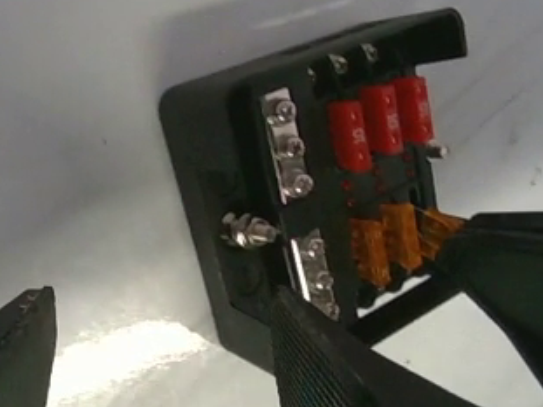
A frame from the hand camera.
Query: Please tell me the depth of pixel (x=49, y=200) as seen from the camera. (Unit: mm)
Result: 173 mm
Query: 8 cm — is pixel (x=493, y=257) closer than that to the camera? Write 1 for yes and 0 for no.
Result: 0
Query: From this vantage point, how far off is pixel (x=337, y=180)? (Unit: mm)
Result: 200 mm
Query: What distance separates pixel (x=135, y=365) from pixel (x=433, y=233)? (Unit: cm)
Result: 9.7 cm
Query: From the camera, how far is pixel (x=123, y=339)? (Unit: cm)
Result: 19.1 cm
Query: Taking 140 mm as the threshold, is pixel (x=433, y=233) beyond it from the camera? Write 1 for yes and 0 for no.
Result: 1
